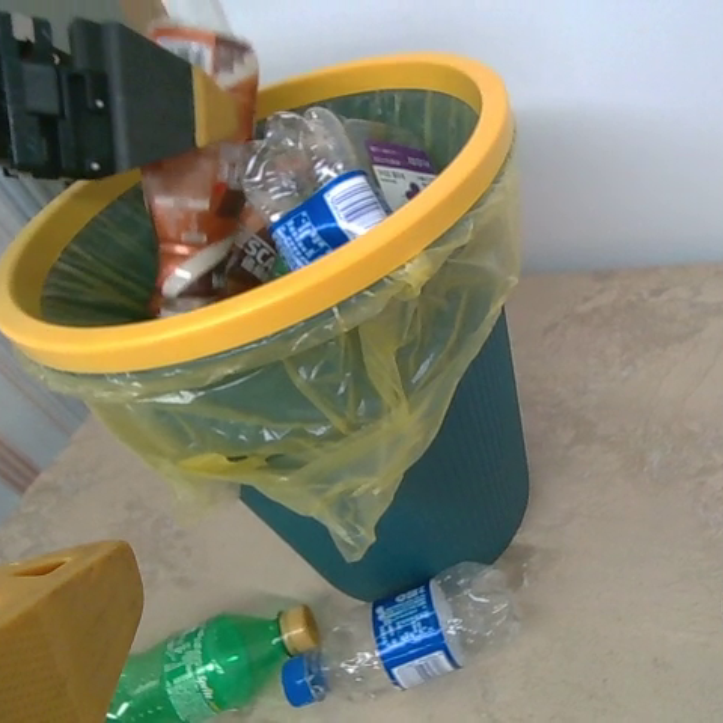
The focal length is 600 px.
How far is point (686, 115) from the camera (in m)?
0.531
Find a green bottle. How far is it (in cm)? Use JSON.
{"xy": [210, 669], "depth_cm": 37.9}
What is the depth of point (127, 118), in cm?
24.8
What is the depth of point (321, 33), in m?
0.576
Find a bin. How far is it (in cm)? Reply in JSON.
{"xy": [339, 395], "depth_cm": 24.4}
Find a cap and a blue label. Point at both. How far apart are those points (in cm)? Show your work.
Cap: pixel (303, 677), depth: about 37.6 cm
Blue label: pixel (417, 655), depth: about 35.6 cm
Gap in the image plane: about 7.7 cm
Depth gap = 37.6 - 35.6 = 2.0 cm
Total distance = sqrt(gap in the image plane^2 + depth gap^2) = sqrt(7.7^2 + 2.0^2) = 8.0 cm
